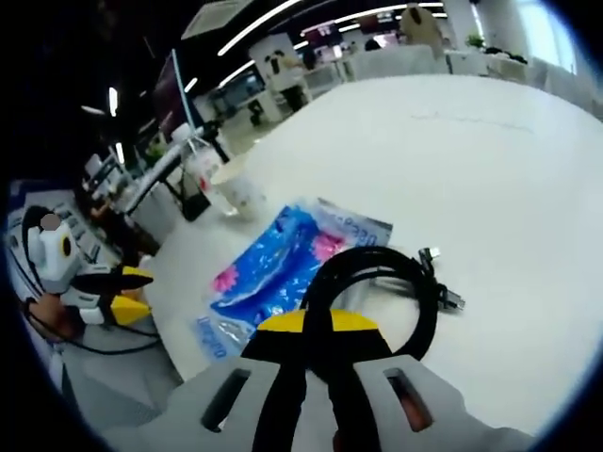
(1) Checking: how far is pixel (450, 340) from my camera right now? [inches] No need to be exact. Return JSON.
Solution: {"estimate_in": 4}
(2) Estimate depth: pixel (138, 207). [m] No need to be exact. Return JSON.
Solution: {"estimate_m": 1.20}
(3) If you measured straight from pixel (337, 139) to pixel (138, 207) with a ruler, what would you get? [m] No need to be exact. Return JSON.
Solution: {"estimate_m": 1.69}
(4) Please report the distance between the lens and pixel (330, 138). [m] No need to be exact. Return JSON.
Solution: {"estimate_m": 0.39}
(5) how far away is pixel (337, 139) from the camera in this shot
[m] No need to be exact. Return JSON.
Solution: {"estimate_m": 0.38}
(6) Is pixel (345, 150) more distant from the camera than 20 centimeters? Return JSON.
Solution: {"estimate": true}
